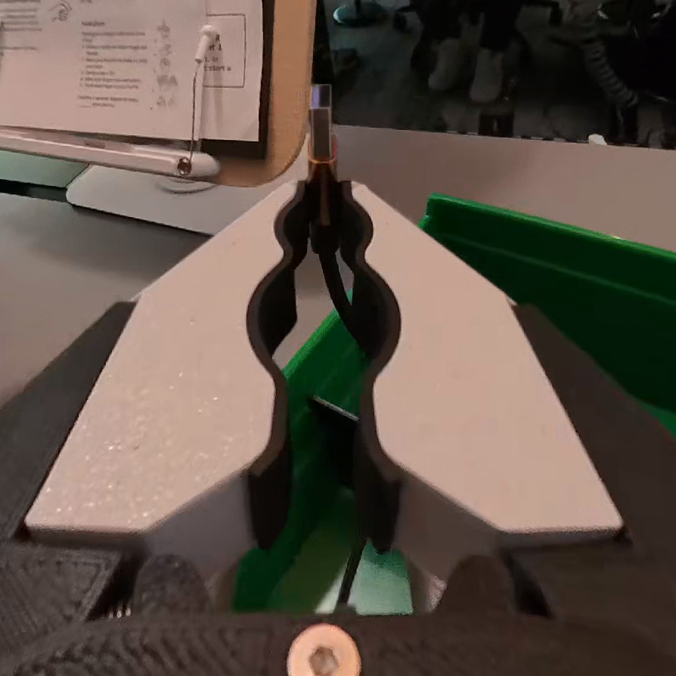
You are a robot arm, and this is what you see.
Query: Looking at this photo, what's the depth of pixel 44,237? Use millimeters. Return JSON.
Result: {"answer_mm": 537}
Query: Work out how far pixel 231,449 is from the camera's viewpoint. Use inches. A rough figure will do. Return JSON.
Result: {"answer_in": 3}
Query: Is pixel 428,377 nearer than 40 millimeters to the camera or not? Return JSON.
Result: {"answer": false}
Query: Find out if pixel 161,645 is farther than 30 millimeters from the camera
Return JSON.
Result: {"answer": true}
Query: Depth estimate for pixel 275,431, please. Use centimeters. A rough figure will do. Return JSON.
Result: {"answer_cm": 8}
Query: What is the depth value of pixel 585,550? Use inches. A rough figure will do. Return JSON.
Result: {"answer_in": 3}
